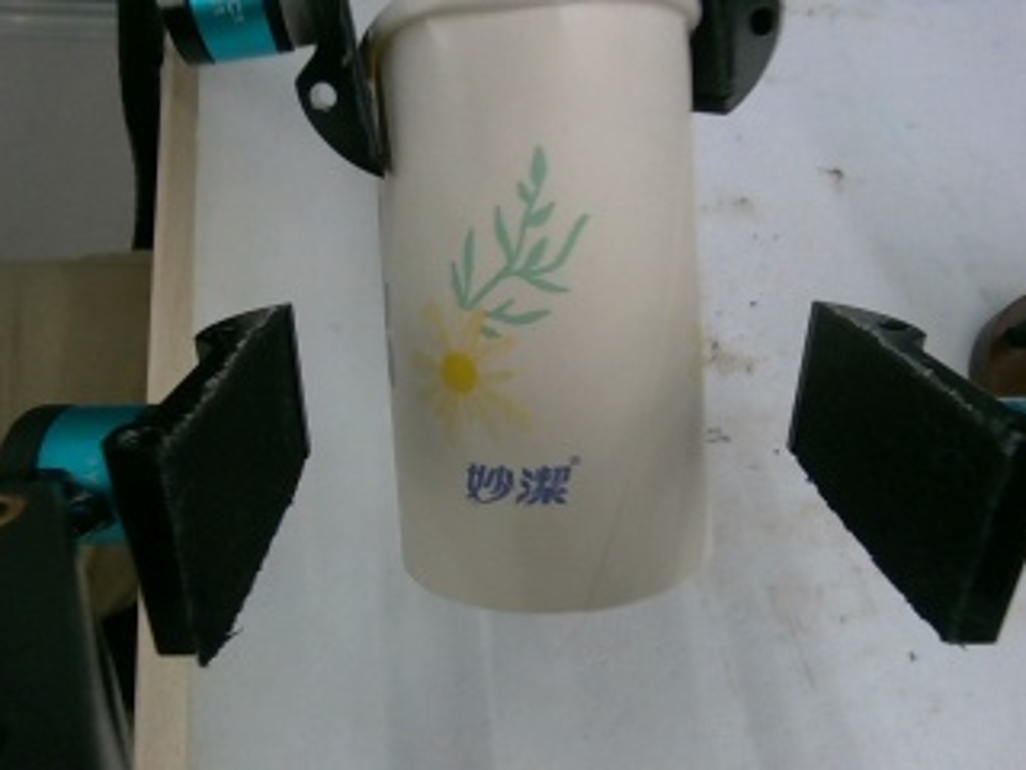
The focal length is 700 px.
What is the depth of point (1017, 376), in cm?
23.9
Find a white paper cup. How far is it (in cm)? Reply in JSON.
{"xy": [537, 229], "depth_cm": 8.2}
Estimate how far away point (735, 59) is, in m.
0.095
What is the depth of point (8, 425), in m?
0.300
